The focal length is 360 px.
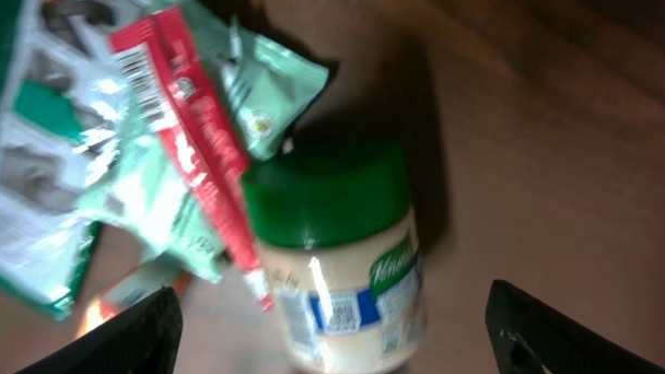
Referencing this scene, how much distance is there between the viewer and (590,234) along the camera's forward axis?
17.1cm

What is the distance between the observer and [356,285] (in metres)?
0.123

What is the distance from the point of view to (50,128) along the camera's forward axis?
0.179m

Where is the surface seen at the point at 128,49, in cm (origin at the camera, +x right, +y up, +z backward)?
(-7.9, 5.3, -13.5)

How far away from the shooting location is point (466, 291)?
19.0 centimetres

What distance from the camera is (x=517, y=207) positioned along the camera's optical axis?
17.2 cm

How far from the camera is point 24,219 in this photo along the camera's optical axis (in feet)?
0.653

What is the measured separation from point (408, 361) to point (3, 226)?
0.250 m

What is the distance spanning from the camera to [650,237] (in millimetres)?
167

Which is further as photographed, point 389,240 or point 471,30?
point 471,30

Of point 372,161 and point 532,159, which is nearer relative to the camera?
point 372,161

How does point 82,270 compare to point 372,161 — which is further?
point 82,270

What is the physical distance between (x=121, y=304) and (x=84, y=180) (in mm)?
70

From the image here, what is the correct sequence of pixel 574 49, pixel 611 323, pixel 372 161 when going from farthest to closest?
pixel 611 323, pixel 574 49, pixel 372 161

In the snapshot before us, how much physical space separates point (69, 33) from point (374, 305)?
0.183 m

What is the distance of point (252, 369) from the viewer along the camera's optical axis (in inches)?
9.05

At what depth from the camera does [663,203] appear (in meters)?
0.162

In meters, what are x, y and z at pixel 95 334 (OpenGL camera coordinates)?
(-0.047, -0.029, -0.068)

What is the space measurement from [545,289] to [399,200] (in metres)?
0.112

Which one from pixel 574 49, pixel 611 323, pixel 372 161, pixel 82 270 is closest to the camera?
pixel 372 161

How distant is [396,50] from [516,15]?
50 millimetres

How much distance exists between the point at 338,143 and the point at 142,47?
0.294 feet

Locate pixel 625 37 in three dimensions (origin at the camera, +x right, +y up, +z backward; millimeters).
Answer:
(118, 60, -144)
